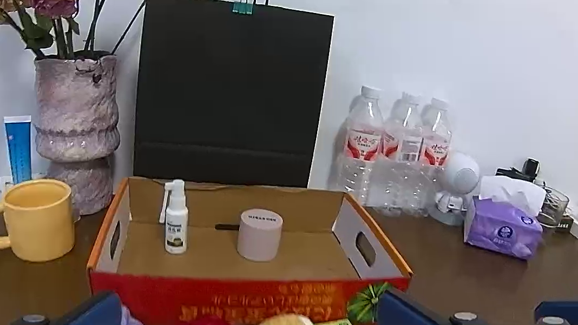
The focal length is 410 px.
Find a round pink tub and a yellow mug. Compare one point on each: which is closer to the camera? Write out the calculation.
Round pink tub: pixel (258, 234), depth ≈ 50.8 cm
Yellow mug: pixel (38, 220), depth ≈ 44.0 cm
Depths: 44.0 < 50.8
Closer to the camera: yellow mug
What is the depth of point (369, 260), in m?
0.50
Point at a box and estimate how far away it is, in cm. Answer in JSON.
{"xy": [249, 302], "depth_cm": 38.0}
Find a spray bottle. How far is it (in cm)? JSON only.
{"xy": [176, 223], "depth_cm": 49.6}
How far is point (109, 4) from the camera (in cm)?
56.2
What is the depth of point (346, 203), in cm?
59.1
